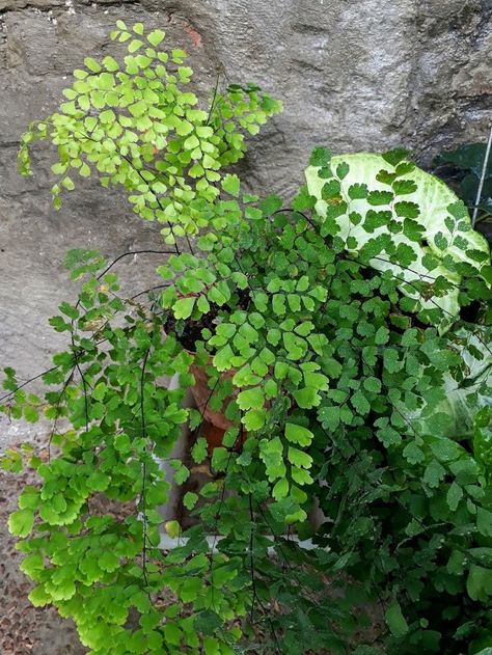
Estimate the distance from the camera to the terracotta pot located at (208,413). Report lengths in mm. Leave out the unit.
842
